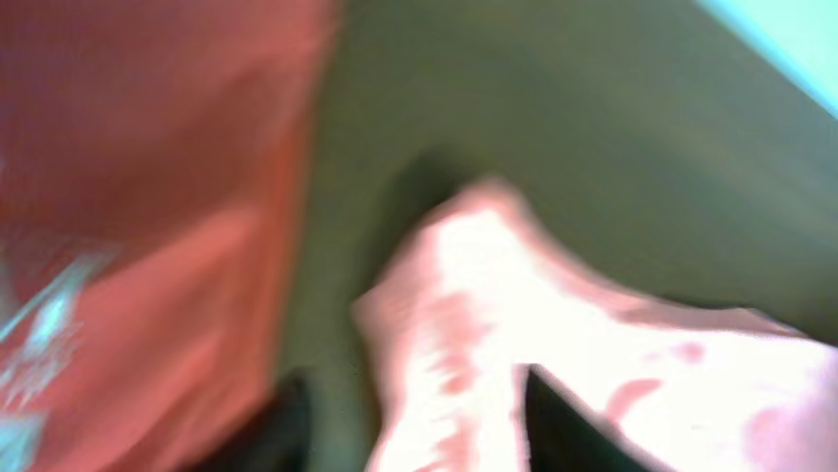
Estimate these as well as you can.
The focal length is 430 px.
**Question:** In this camera frame, is the red garment at [155, 87] above or below where the gripper is pointing, i.e. should it move up or down? Answer in a sentence.
**Answer:** For the jaws to point directly at the red garment at [155, 87], the camera frame direction is up.

**Question:** tool tip to the pink fabric at [702, 384], distance please
Answer in a sentence.
**Answer:** Measured from the fingertips, the pink fabric at [702, 384] is 274 millimetres away.

**Question:** The red garment at [155, 87] on the left side of the tool? Return a boolean.
**Answer:** True

**Question:** How far should the end effector advance along its axis to be level with the red garment at [155, 87]? Answer in a sentence.
**Answer:** The red garment at [155, 87] lies ahead of the gripper tips, along the gripper axis, by 79 millimetres.

